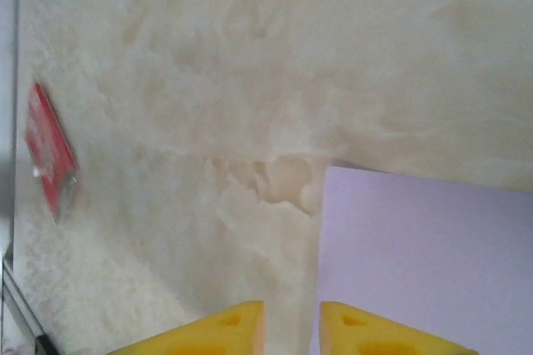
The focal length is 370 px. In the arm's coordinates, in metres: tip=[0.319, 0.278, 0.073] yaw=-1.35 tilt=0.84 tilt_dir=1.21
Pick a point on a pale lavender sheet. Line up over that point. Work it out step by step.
Pale lavender sheet: pixel (480, 267)
Spot straight below the gripper: (410, 267)
Offset right in the picture ≈ 0.025 m
Offset up in the picture ≈ 0.004 m
Picture right, in the arm's axes = (cos(yaw), sin(yaw)) = (cos(-1.35), sin(-1.35)) = (0.219, -0.976)
Picture up, in the arm's axes = (-sin(yaw), cos(yaw)) = (0.976, 0.219)
Move = offset right × picture right + offset up × picture up = 0.025 × (0.219, -0.976) + 0.004 × (0.976, 0.219) = (0.009, -0.024) m
Goal = tip + move = (0.319, 0.278) + (0.009, -0.024) = (0.328, 0.254) m
Length of the move = √(0.009² + (-0.024)²) = 0.026 m
Lined up already (within 0.02 m)? 0.026 ≥ 0.02, so no
